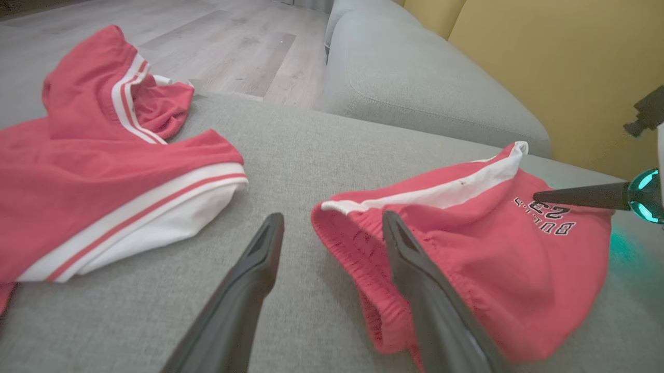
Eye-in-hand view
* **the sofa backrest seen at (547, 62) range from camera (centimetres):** 72
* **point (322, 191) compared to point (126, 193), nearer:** point (126, 193)
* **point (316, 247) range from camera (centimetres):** 19
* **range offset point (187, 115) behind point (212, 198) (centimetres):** 11
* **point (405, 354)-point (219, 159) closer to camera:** point (405, 354)
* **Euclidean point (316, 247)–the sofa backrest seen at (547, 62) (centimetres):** 95
